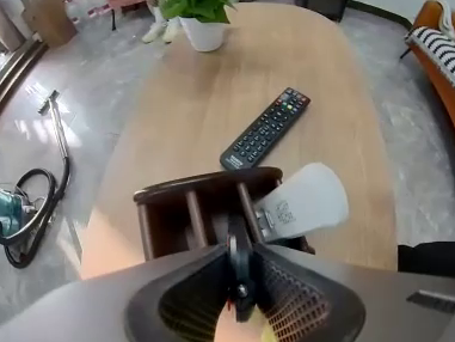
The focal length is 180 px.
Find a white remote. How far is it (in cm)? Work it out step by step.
Position in the image: (306, 200)
Edges: (291, 175), (309, 232)
Size in pixels = √((309 − 291)² + (232 − 175)²) = 60 px
True size ≈ 5.0 cm
Depth = focal length × true size ÷ size in pixels = 180 × 5.0 ÷ 60 = 15.0 cm
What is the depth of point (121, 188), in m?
0.274
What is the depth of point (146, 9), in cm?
168.9
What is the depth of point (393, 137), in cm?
80.7
